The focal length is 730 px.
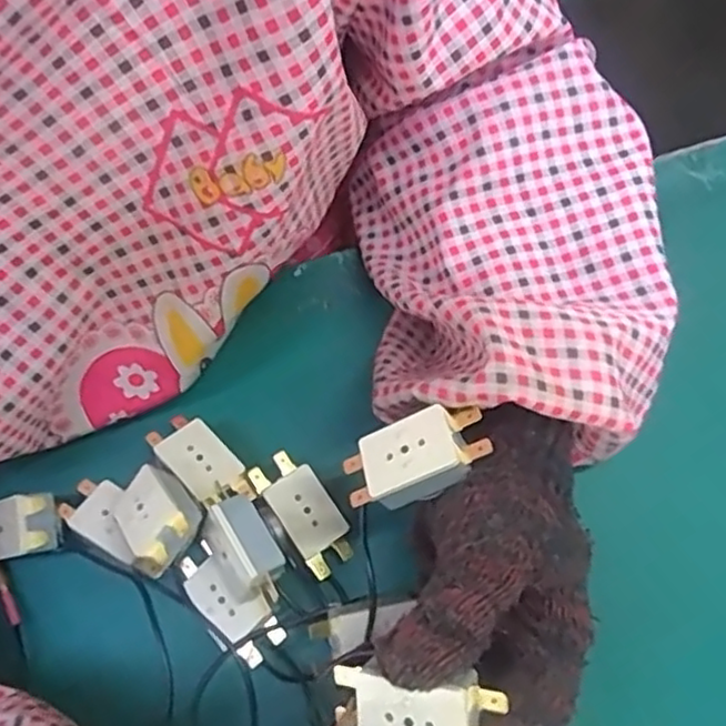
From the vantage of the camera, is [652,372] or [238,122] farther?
[652,372]

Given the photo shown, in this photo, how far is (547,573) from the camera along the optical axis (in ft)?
0.865

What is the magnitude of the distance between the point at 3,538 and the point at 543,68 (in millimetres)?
327

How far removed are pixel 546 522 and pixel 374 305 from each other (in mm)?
163

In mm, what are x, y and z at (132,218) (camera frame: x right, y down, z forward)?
(-95, -60, 300)

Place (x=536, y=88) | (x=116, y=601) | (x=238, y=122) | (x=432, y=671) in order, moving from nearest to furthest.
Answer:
(x=432, y=671) → (x=238, y=122) → (x=536, y=88) → (x=116, y=601)

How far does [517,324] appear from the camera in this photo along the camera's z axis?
292 mm

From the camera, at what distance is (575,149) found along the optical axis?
0.340 m

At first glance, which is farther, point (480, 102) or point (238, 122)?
point (480, 102)

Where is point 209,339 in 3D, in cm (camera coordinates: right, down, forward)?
(-7.0, -1.1, 33.0)

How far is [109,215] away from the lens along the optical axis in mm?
296

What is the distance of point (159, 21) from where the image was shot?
24.5 cm

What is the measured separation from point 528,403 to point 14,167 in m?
0.208

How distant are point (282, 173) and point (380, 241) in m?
0.111

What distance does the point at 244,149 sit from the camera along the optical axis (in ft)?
0.892

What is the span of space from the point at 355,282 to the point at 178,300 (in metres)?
0.108

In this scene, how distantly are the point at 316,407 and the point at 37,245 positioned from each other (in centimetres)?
14.9

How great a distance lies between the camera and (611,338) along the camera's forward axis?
0.959ft

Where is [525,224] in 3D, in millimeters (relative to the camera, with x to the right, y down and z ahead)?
(76, -65, 339)

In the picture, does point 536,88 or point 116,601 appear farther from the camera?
point 116,601

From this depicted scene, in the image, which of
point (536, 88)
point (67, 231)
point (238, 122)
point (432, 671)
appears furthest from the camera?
point (536, 88)

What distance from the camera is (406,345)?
36.0 cm

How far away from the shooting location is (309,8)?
9.24 inches
